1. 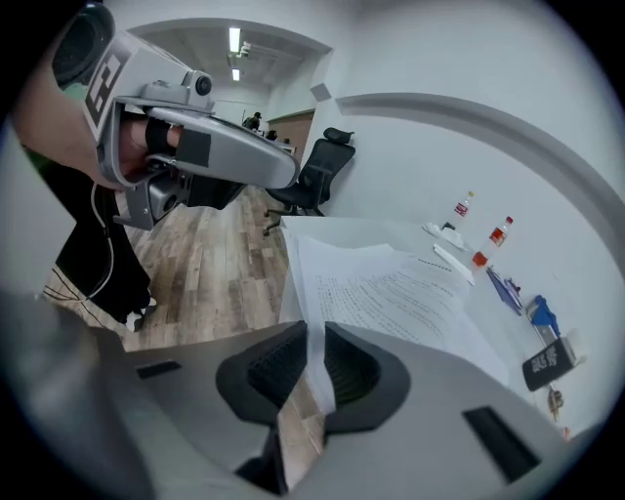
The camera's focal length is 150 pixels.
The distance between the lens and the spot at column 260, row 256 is 4.1ft.
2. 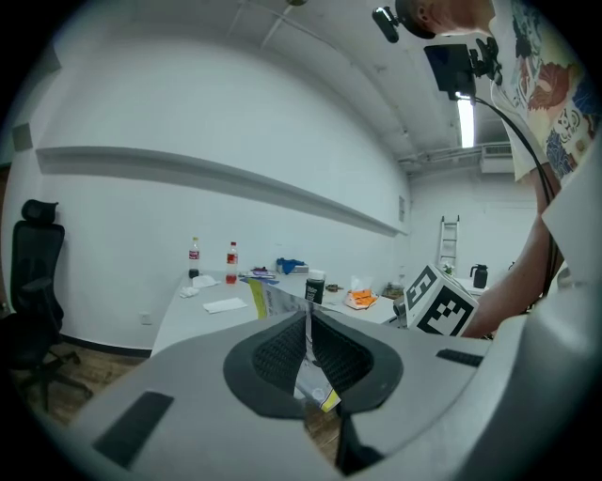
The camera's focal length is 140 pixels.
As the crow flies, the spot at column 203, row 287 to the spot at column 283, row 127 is 4.4ft.
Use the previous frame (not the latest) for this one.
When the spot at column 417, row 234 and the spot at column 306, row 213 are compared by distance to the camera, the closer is the spot at column 417, row 234.
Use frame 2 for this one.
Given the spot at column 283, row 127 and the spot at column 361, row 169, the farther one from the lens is the spot at column 361, row 169.
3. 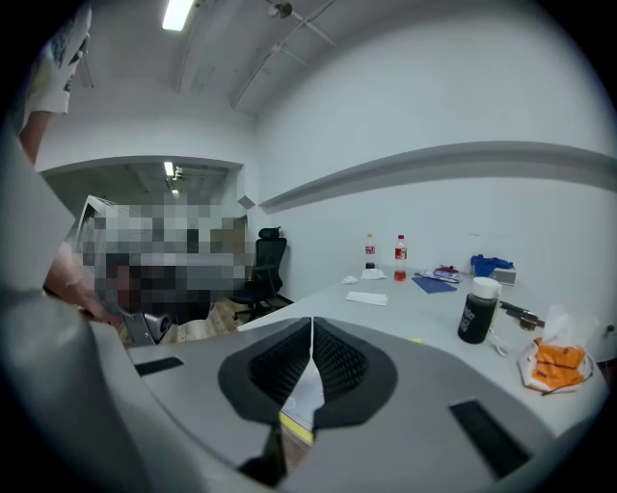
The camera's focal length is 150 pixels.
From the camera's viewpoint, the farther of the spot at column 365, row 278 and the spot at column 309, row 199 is the spot at column 309, row 199.
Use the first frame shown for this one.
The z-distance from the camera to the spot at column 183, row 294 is 2.6ft.
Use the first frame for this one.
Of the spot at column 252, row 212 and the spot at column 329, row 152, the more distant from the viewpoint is the spot at column 252, row 212.
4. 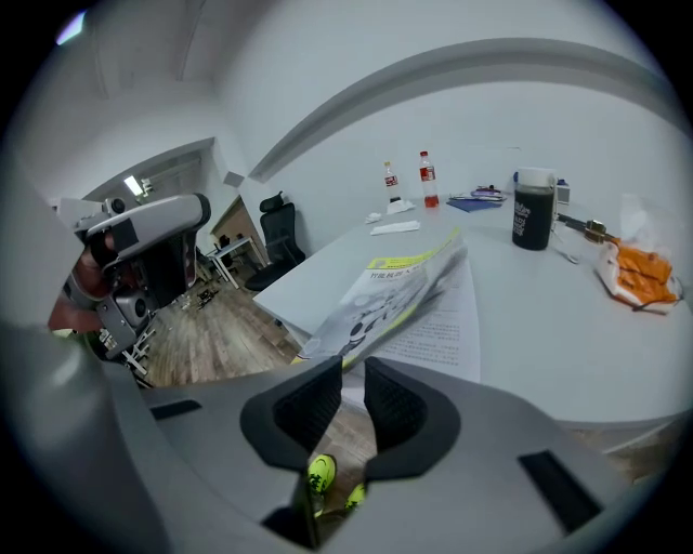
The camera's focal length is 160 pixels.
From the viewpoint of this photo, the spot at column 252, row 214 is 6.7ft away.
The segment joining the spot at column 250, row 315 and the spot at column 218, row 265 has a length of 7.9ft.
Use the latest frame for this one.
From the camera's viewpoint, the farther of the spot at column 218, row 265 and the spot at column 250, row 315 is the spot at column 218, row 265.
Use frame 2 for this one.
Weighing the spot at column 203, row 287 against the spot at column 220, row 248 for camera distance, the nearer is the spot at column 203, row 287.
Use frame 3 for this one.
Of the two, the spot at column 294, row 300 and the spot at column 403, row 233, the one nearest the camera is the spot at column 403, row 233.
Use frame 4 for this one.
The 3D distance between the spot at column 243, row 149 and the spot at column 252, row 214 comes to 2.9ft.
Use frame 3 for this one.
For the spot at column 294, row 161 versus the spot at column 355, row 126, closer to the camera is the spot at column 355, row 126.
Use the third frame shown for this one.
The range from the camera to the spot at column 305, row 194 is 5.2ft.
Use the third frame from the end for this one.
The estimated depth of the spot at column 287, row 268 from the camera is 3.8ft.
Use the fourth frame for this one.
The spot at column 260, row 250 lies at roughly 10.2ft from the camera.
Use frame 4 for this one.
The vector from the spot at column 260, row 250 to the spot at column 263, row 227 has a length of 5.0ft.
